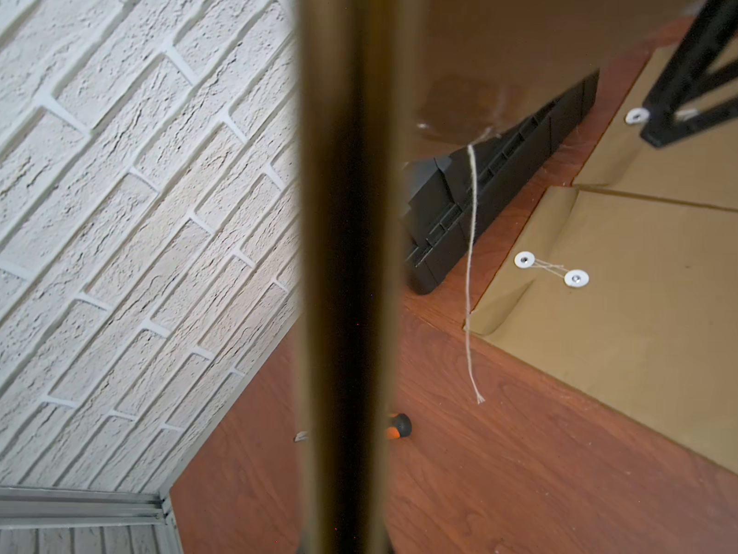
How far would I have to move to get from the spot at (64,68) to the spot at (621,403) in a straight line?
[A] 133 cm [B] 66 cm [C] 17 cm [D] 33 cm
B

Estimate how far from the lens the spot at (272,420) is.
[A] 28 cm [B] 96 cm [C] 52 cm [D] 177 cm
C

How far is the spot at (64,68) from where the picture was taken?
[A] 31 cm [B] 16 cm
A

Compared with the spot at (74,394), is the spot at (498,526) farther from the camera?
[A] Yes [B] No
B

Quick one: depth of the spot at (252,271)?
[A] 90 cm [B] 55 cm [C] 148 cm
B

